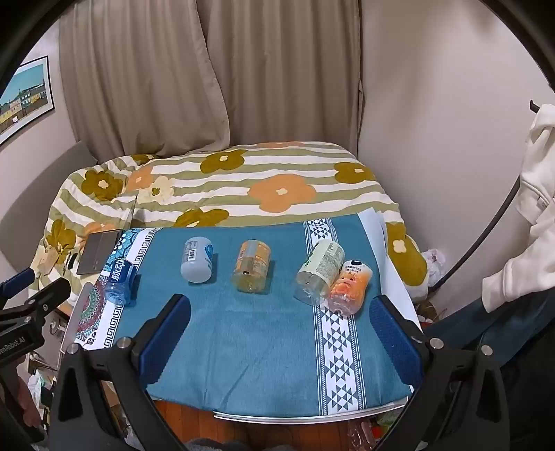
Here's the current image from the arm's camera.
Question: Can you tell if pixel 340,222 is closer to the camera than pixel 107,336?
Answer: No

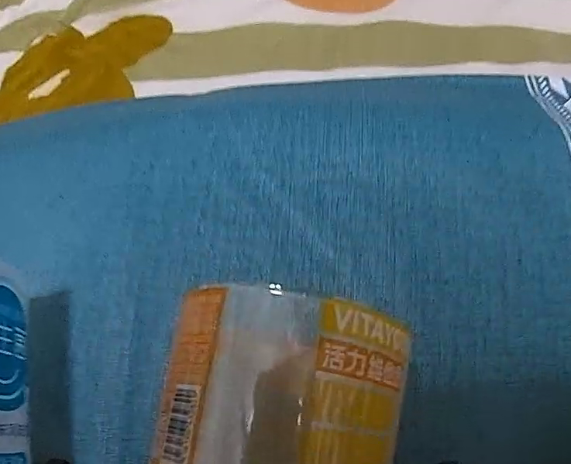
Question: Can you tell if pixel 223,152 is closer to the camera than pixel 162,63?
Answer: Yes

